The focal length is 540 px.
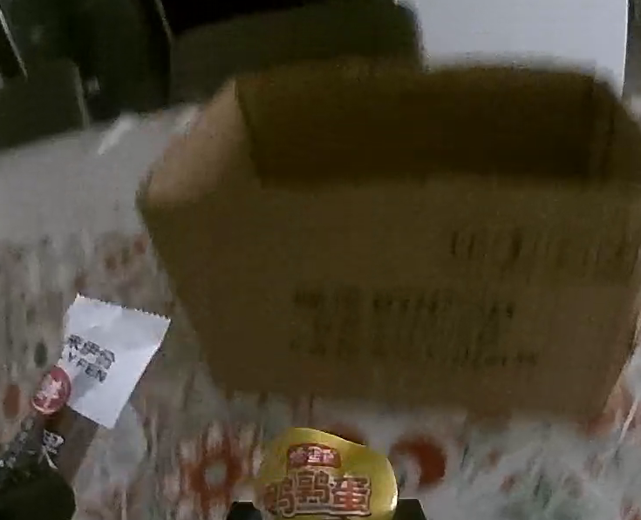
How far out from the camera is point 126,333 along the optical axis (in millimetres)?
148

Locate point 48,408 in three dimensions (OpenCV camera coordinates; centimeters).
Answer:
(-7.8, 3.9, 13.5)

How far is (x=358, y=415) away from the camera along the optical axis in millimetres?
304

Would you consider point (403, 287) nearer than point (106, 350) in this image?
No

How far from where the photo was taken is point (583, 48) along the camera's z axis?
1230mm

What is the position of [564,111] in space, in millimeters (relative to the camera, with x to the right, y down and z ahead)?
(147, -97, 301)

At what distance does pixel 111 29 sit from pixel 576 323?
184.4cm

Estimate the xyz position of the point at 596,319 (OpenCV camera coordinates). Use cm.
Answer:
(12.2, 2.2, 21.7)

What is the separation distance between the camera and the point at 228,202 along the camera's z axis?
226mm

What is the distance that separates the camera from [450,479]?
10.28 inches

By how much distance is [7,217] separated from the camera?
2.138 feet

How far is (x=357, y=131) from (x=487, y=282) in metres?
0.163

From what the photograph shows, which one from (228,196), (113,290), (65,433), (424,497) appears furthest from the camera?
(113,290)

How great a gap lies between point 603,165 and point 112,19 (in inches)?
69.42

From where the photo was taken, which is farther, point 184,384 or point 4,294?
point 4,294

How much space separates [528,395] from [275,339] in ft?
0.453

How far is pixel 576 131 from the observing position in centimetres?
30.6

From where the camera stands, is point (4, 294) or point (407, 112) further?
point (4, 294)

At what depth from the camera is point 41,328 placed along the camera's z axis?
17.20 inches

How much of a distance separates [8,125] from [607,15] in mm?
1387

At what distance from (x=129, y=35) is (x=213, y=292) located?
1.698 meters

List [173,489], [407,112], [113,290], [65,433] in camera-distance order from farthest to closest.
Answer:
[113,290] → [407,112] → [173,489] → [65,433]

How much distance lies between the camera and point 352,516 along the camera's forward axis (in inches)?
4.08
